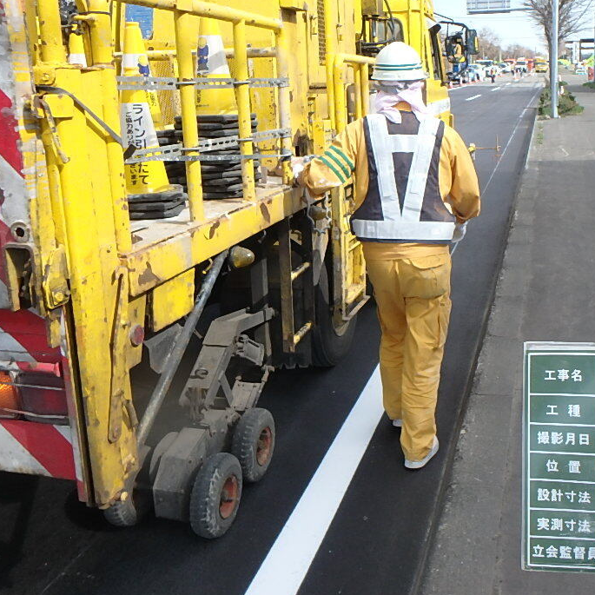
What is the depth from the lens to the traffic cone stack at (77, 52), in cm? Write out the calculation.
Edge pixels: (75, 32), (75, 65)
Physical size across the line of sight ≈ 17.3 cm
Size in the image = 65 - 32 = 33 px
Focal length ≈ 770 px
Depth = focal length * physical size / size in the image = 770 * 17.3 / 33 = 403.7 cm
